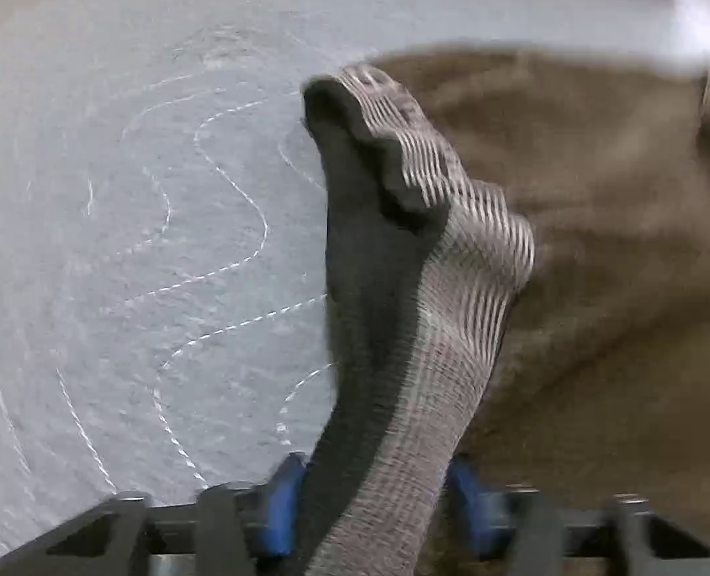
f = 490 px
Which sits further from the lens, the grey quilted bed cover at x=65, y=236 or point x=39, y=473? grey quilted bed cover at x=65, y=236
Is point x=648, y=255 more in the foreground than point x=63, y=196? Yes
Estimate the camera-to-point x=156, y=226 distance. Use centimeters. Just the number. 21.4
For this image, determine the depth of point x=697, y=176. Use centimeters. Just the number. 24.4
